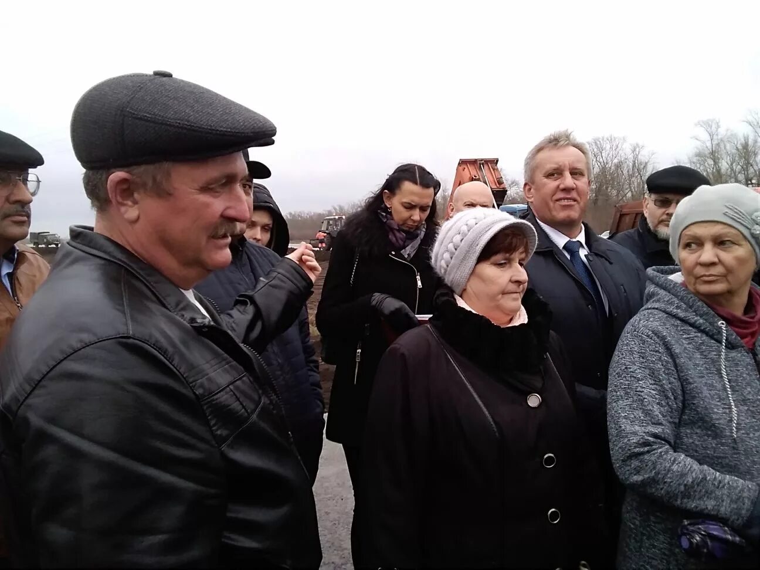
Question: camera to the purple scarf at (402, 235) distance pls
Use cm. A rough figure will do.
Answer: 189 centimetres.

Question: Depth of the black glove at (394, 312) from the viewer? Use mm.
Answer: 1586 millimetres.

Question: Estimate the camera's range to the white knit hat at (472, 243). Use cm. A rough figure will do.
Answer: 129 centimetres.

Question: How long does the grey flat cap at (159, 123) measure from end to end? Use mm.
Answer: 312 millimetres.

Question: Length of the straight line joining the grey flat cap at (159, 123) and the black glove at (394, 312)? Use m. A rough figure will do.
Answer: 0.85 metres.

